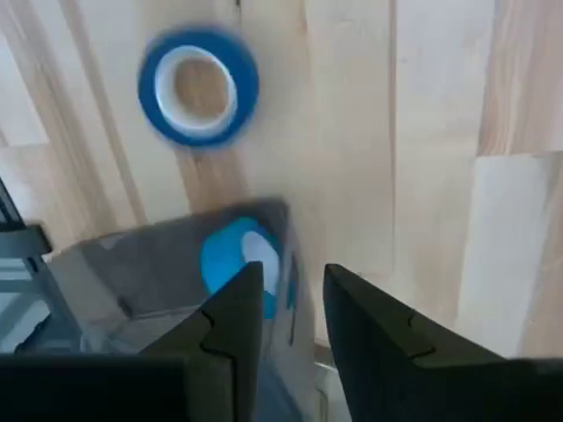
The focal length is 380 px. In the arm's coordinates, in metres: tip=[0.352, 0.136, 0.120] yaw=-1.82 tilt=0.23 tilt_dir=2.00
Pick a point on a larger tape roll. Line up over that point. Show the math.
Larger tape roll: at (202, 48)
Going straight down, the gripper lands at: (317, 136)
Error right in the image: about -0.062 m
Error up in the image: about 0.048 m
Image right, in the arm's axes = (cos(yaw), sin(yaw)) = (cos(-1.82), sin(-1.82)) = (-0.247, -0.969)
Image up, in the arm's axes = (-sin(yaw), cos(yaw)) = (0.969, -0.247)
Move = error right * image right + error up * image up = -0.062 * (-0.247, -0.969) + 0.048 * (0.969, -0.247) = (0.062, 0.048) m
Target = tip + move = (0.352, 0.136) + (0.062, 0.048) = (0.414, 0.184) m
Length of the move = sqrt(0.062^2 + 0.048^2) = 0.078 m
Lined up before the move (within 0.02 m)? 0.078 >= 0.02, so no
